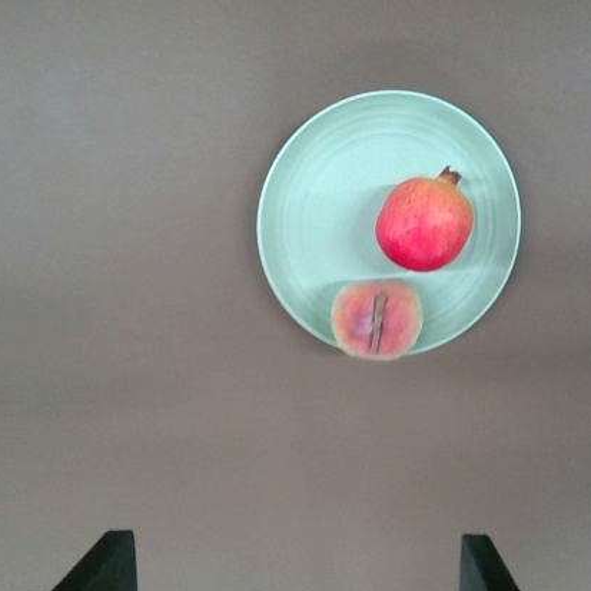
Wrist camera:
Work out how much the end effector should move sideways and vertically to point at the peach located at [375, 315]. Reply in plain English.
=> That's 4.2 centimeters right and 5.1 centimeters up.
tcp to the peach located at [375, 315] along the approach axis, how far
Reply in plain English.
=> Roughly 28.9 centimeters.
